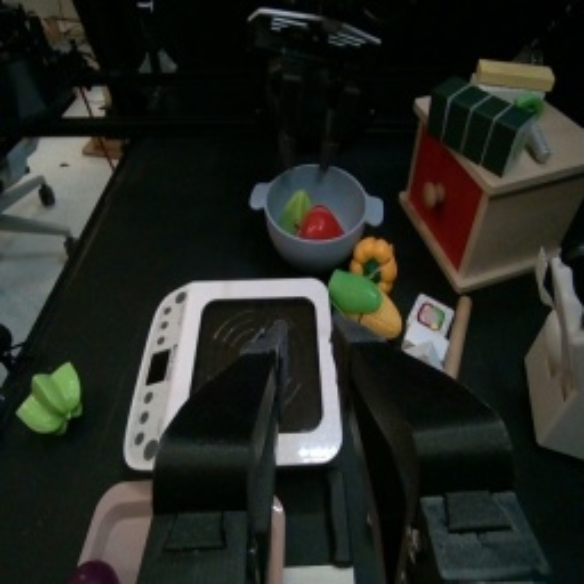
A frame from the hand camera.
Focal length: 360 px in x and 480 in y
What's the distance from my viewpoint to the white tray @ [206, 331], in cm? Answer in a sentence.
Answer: Seen from the camera, the white tray @ [206, 331] lies at a depth of 39.1 cm.
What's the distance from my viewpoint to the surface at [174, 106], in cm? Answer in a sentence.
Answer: Seen from the camera, the surface at [174, 106] lies at a depth of 81.7 cm.
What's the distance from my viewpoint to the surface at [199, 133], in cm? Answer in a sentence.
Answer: Seen from the camera, the surface at [199, 133] lies at a depth of 75.6 cm.
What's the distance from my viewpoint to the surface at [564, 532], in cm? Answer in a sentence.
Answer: Seen from the camera, the surface at [564, 532] lies at a depth of 29.1 cm.
